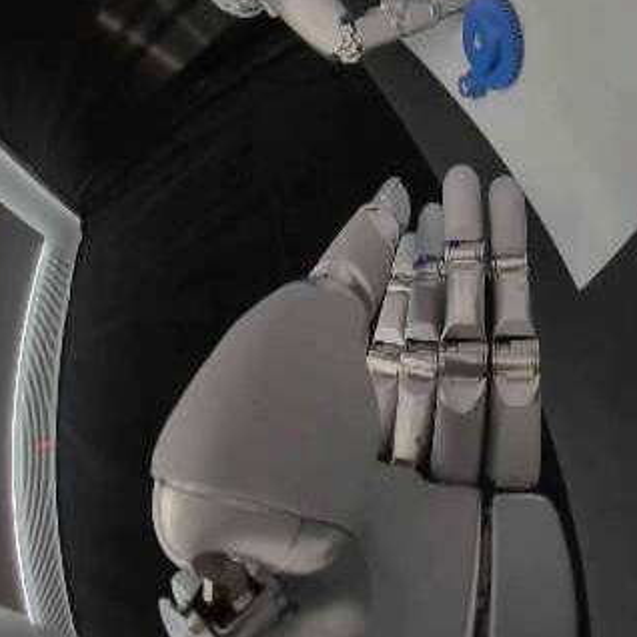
Prompt: Locate a blue gear and estimate the distance from the camera (m).
Response: x=491, y=39, 0.123 metres

Prompt: Let me know the depth of point x=201, y=143.
Response: approx. 1.096 metres

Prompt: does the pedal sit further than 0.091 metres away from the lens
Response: can't see any pedal

